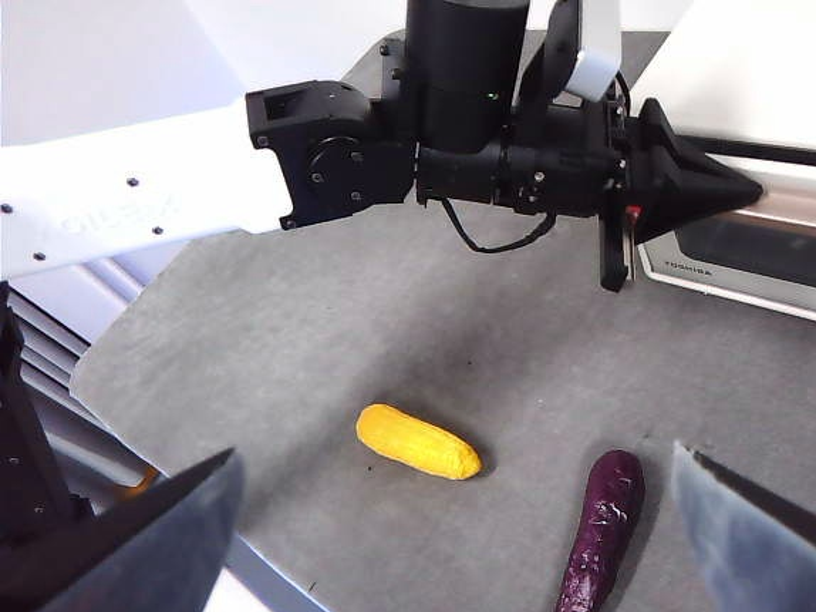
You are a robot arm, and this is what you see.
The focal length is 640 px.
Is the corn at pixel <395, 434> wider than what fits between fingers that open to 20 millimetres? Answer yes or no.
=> yes
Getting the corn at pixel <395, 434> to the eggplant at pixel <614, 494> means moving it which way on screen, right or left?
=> right
